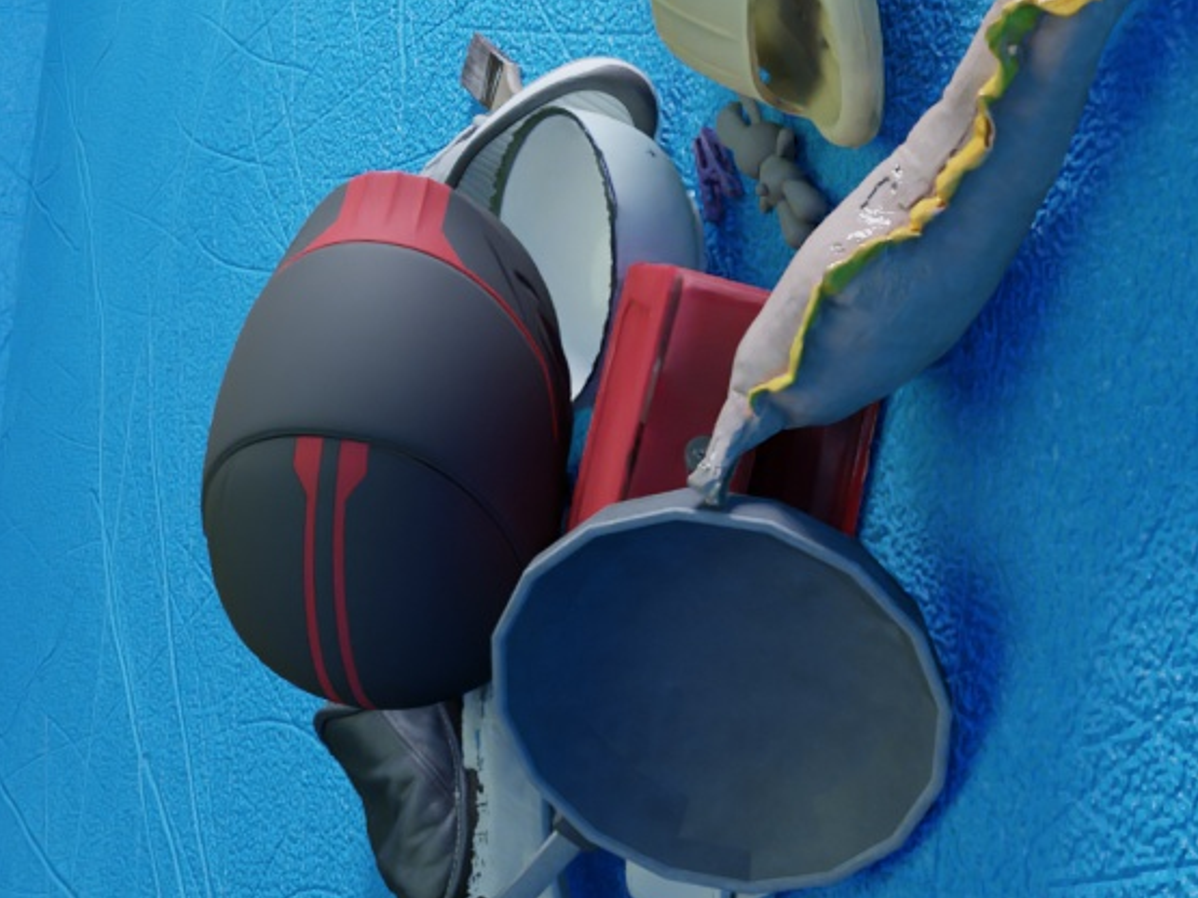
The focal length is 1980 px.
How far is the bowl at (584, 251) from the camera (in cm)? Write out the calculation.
Opposite edges: (557, 104), (580, 404)
Actual size ≈ 15.2 cm
Apparent size = √((580 - 557)² + (404 - 104)²) = 301 px
Distance from the camera = focal length × actual size / apparent size = 1980 × 15.2 / 301 = 100.0 cm
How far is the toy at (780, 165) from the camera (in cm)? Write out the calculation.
Opposite edges: (730, 102), (811, 233)
Actual size ≈ 7.2 cm
Apparent size = √((811 - 730)² + (233 - 102)²) = 154 px
Distance from the camera = focal length × actual size / apparent size = 1980 × 7.2 / 154 = 92.6 cm
